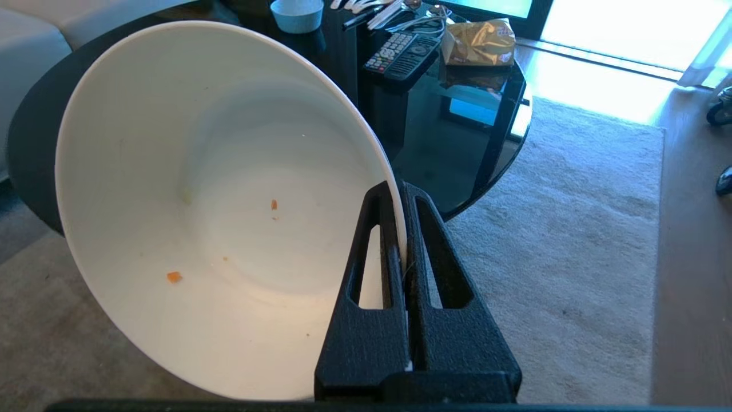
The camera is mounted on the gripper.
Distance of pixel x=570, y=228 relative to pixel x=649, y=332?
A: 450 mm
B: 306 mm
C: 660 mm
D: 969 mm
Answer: B
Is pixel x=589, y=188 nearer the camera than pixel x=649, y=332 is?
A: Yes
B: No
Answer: B
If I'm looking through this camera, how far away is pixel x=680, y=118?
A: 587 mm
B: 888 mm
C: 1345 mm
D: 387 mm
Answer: C
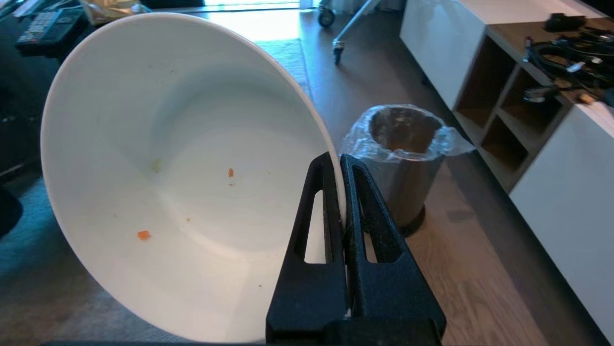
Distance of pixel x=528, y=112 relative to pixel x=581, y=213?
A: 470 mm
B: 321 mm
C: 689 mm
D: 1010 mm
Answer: B
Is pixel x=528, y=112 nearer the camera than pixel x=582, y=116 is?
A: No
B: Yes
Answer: A
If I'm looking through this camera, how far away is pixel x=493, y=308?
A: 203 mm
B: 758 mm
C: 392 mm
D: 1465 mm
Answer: B
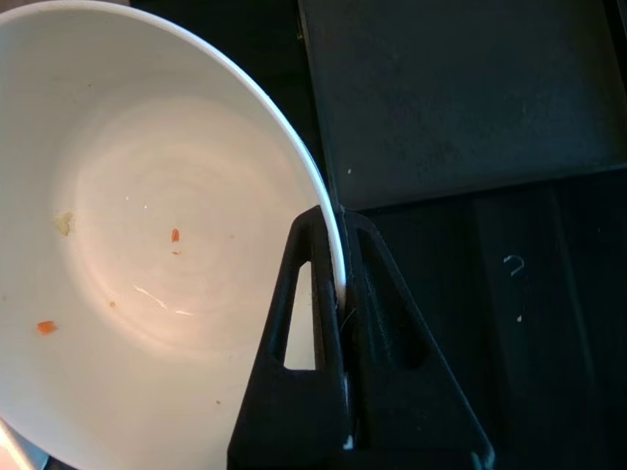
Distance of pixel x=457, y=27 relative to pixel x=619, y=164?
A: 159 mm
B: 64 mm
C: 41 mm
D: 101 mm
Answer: A
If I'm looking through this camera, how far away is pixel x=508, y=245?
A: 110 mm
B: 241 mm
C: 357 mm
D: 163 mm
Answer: C
